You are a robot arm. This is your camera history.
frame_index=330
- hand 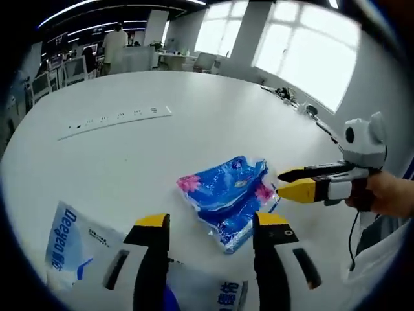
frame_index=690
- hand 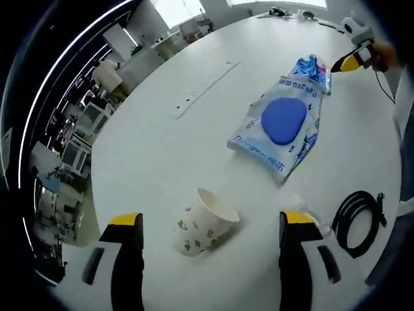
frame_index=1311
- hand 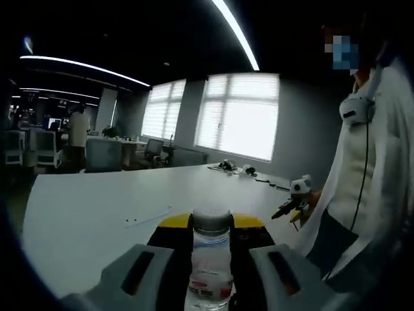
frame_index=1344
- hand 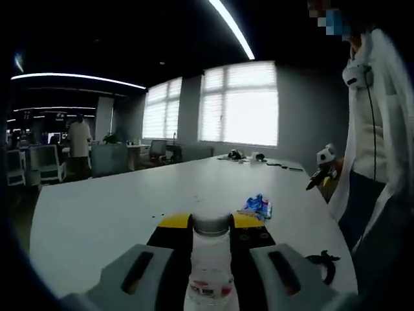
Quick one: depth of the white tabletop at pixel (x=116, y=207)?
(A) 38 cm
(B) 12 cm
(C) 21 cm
A
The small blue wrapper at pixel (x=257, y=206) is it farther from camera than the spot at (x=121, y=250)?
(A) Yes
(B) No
A
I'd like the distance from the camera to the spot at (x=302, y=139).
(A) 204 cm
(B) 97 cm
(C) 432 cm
A
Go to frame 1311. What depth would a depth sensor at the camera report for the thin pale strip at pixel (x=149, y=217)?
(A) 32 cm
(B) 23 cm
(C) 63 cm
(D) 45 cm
D
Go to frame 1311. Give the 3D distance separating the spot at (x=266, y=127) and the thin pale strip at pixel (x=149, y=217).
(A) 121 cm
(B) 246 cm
B
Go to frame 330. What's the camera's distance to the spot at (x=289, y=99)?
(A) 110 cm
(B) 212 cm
A
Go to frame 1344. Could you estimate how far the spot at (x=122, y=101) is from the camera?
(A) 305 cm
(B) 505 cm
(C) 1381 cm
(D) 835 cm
B
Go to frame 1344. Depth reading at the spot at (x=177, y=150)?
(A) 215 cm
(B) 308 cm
B
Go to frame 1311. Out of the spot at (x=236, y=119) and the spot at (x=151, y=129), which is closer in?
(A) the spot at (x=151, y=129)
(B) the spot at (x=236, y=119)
B
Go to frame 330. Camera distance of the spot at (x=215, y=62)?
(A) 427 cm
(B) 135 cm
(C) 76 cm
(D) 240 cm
D
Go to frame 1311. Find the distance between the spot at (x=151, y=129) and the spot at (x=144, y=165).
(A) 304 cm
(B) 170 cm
B
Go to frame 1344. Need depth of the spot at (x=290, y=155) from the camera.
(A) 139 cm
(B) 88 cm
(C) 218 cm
C
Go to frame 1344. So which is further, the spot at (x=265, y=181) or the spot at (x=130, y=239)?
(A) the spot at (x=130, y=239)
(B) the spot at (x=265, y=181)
B
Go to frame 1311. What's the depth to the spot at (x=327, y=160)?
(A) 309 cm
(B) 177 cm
B
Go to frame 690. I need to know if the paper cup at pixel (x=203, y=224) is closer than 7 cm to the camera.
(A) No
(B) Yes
A
